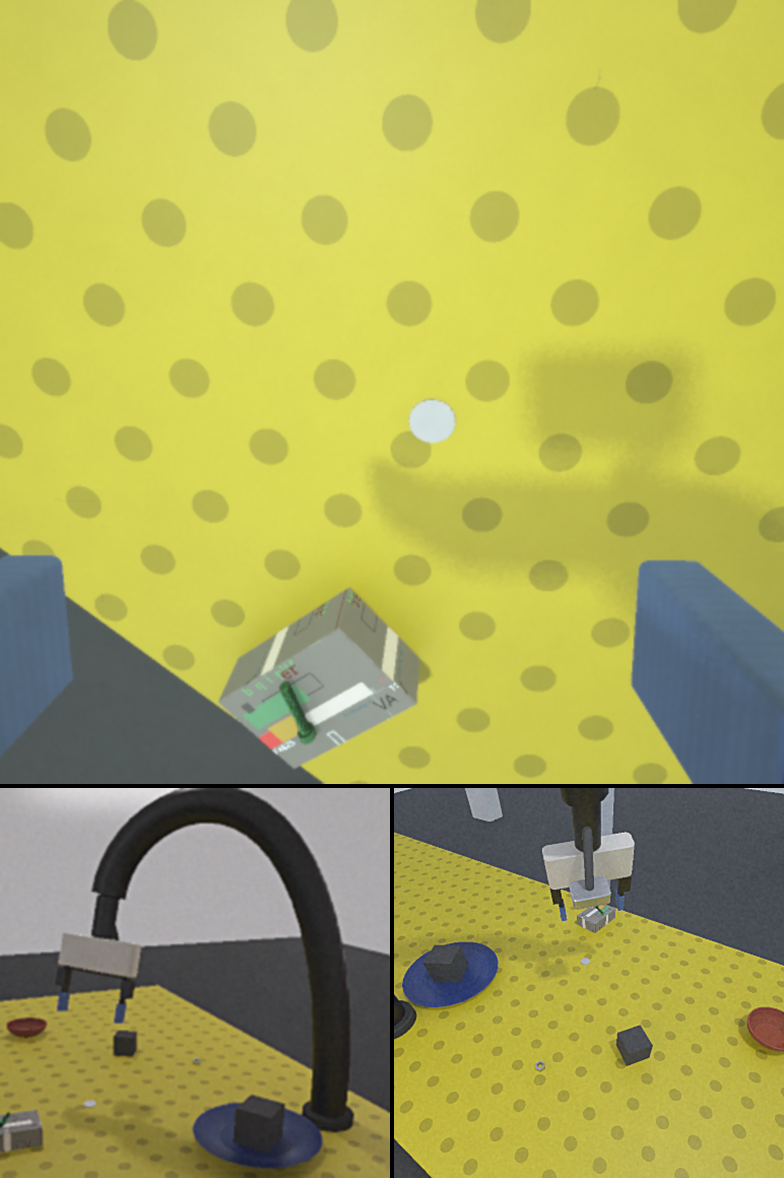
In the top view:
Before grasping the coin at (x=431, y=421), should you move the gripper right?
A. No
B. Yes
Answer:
B
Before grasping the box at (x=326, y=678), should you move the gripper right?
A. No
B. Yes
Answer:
A
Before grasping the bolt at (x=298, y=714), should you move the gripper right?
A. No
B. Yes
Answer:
A
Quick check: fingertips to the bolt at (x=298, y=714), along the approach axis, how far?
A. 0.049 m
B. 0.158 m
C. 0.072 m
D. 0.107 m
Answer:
B
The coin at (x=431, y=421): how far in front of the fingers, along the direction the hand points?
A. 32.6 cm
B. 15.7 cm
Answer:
B
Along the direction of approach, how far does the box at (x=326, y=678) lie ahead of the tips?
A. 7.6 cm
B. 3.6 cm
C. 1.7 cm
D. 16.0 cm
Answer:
D
